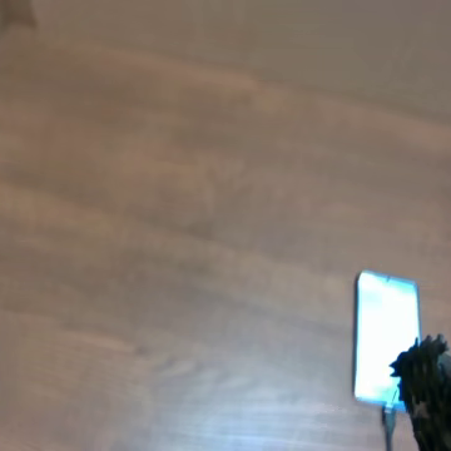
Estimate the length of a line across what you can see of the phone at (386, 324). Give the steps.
Real size ≈ 16.0 cm
Edge pixels: (385, 403), (388, 275)
Apparent size = √((388 − 385)² + (403 − 275)²) = 128 px
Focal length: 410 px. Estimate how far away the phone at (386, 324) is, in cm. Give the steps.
Distance = focal length × real size ÷ apparent size = 410 × 16.0 ÷ 128 = 51.2 cm
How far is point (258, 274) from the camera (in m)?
0.526
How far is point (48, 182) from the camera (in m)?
0.591
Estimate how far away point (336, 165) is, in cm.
63.9
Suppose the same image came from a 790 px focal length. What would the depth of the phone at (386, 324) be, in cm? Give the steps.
Distance = focal length × real size ÷ apparent size = 790 × 16.0 ÷ 128 = 98.8 cm
